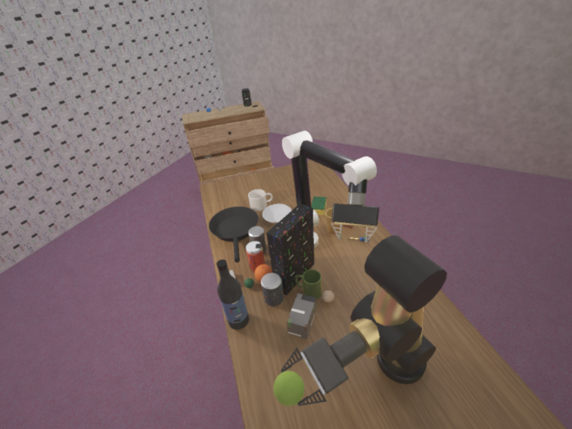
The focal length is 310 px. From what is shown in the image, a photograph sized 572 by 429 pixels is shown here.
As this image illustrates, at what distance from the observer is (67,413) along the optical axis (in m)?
1.691

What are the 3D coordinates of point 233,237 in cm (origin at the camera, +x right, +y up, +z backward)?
(-24.9, -10.8, -145.9)

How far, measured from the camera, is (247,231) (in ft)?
4.860

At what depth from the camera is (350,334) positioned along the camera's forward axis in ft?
2.224

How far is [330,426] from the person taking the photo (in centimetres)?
82.7

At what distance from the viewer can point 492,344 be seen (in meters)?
1.813

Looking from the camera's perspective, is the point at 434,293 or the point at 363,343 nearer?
the point at 434,293

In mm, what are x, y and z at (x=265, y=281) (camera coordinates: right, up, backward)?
(-75, -238, -1100)

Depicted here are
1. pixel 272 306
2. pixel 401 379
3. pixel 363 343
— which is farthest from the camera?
pixel 272 306

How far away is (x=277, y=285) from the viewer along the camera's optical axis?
1081 millimetres

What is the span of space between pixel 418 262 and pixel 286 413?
0.601 meters

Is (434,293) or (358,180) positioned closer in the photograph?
(434,293)

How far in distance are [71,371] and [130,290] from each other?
61.7 centimetres

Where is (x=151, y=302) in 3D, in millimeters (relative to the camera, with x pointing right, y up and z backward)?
(-981, -642, -2247)

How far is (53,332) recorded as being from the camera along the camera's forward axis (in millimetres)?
2107

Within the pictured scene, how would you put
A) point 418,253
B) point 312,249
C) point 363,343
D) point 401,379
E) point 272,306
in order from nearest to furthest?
point 418,253 < point 363,343 < point 401,379 < point 272,306 < point 312,249

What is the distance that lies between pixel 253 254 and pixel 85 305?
5.880 ft

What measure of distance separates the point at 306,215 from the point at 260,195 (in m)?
0.611

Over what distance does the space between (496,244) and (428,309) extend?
179.1cm

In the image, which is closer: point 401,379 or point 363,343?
point 363,343

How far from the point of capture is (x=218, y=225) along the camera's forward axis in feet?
5.033

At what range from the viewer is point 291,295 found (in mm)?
1175

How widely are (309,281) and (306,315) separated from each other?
18.5 cm
